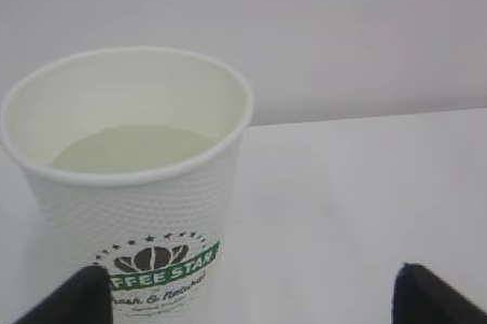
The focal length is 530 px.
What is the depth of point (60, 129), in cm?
20.9
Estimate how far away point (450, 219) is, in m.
0.322
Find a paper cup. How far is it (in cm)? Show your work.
Position in the image: (150, 225)
Opposite edges: (26, 176), (224, 218)
Apparent size = sqrt((224 - 26)^2 + (218 - 176)^2) = 202 px
Physical size: about 7.2 cm
Depth = focal length * physical size / apparent size = 530 * 7.2 / 202 = 18.9 cm
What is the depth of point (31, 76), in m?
0.196
